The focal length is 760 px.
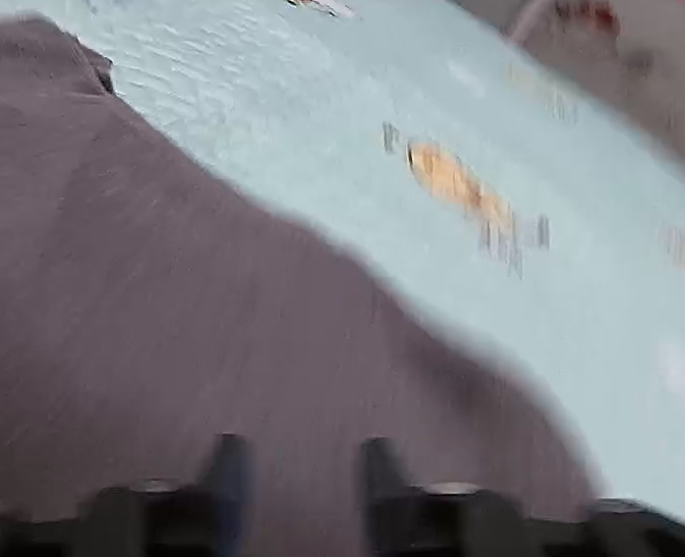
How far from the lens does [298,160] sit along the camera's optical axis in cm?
41.5

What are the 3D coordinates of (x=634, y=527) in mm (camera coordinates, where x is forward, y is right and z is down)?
(87, 37, 31)

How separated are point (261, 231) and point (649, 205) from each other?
0.68 meters

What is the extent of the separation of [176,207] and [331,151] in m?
0.20

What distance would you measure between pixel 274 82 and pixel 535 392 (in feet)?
0.86

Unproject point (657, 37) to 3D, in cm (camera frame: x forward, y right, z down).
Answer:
(197.1, 90.1, -68.5)

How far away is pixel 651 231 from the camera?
28.99 inches

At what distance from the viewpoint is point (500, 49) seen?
111.4 centimetres

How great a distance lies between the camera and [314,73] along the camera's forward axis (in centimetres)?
53.8

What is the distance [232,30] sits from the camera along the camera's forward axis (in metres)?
0.53

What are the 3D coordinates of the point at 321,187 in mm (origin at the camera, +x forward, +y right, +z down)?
(400, -11, -48)

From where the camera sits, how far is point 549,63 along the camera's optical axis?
2102mm

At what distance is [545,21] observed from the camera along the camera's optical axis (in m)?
2.06

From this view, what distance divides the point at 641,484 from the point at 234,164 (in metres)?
0.25

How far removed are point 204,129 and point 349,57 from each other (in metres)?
0.28

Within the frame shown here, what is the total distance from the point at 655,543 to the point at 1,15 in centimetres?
38.7

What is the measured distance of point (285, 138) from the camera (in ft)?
1.39

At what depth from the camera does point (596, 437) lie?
13.96 inches
